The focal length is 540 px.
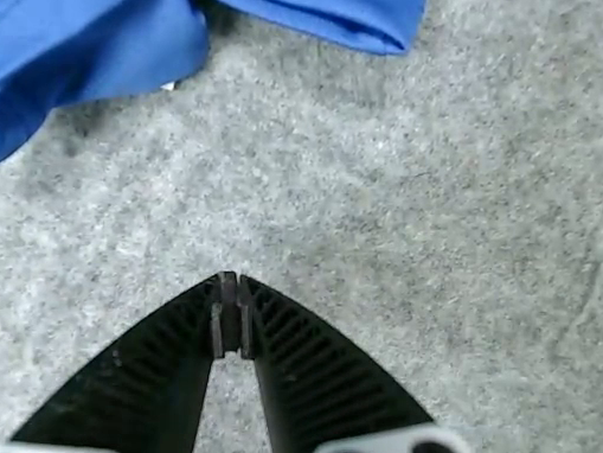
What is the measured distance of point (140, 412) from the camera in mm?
87

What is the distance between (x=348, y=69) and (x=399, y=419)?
0.346 feet

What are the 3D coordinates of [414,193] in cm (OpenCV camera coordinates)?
(3.5, -1.0, 17.1)

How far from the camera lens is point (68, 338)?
0.168m

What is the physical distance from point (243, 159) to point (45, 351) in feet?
0.289

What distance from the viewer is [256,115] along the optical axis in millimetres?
158

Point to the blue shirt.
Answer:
(191,5)

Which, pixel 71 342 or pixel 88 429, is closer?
pixel 88 429

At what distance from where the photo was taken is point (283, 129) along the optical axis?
160 millimetres

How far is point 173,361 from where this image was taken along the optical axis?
4.00 inches

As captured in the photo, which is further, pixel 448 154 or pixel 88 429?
pixel 448 154

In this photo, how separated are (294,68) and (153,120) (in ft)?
0.146

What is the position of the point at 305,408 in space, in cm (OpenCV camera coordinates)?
(0.0, 2.9, 8.9)

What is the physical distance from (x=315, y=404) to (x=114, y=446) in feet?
0.104

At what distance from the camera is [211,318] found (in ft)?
0.389

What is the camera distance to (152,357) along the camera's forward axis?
0.102 meters

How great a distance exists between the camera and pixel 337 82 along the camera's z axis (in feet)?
0.526
